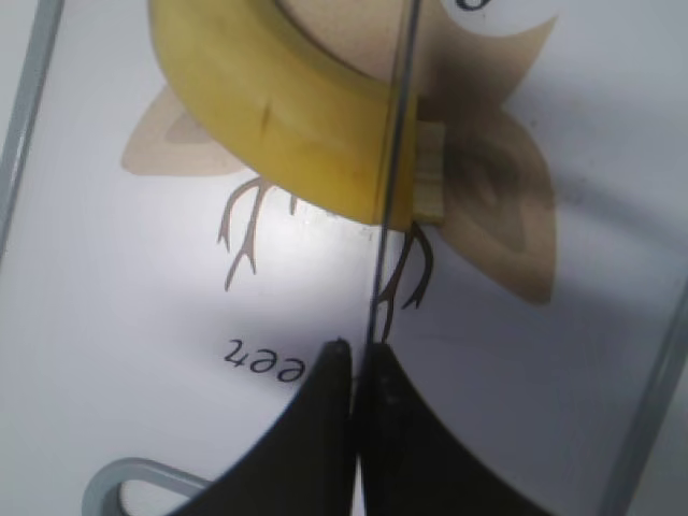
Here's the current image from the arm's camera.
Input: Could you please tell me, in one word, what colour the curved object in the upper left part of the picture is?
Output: Yellow
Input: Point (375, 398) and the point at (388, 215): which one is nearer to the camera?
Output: point (375, 398)
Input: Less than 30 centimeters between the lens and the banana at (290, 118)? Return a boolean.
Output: true
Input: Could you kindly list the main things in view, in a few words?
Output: Curved yellow object, printed white surface, thin dark strip
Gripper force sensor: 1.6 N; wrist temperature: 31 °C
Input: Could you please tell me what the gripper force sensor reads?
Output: 1.6 N
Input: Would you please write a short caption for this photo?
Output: Curved yellow object on a printed white surface
